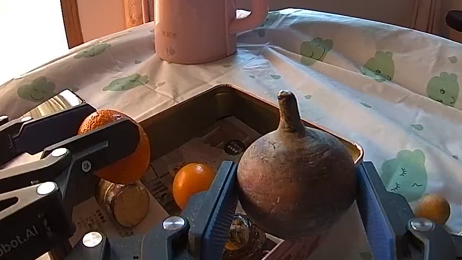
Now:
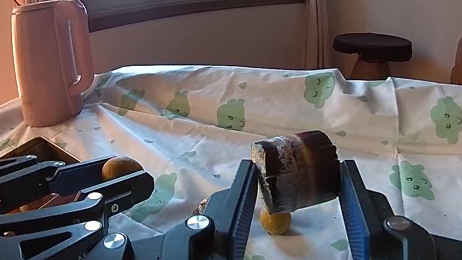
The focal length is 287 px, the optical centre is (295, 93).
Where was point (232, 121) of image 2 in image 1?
[443, 95]
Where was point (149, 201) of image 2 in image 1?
[403, 183]
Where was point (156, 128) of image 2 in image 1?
[360, 88]
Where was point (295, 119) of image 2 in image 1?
out of view
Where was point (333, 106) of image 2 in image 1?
out of view
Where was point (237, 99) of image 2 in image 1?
[449, 73]
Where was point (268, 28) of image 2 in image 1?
out of view
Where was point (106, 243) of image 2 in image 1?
on the gripper
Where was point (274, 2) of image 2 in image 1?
out of view
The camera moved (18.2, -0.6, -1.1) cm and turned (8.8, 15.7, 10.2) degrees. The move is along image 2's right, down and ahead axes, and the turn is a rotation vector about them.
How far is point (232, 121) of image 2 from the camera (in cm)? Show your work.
Same point in image 1: (443, 95)
Lens distortion: too large to triangulate
Depth by eye ~ 38.2 cm
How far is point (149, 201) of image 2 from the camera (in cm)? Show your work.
Same point in image 1: (403, 183)
Lens distortion: too large to triangulate
Depth by eye ~ 23.3 cm
